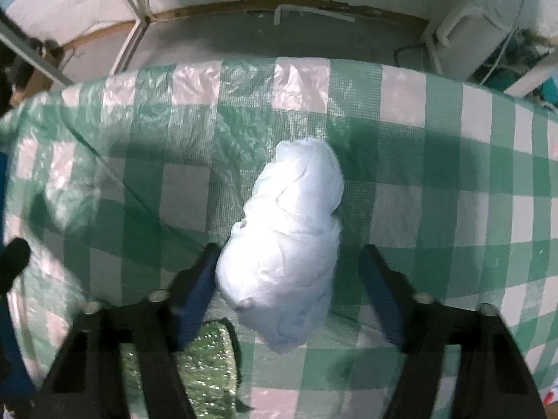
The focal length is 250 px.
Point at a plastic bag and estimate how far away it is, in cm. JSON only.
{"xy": [277, 261], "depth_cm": 8.2}
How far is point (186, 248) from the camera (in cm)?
12.4
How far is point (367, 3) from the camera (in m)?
0.516
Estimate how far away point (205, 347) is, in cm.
11.1
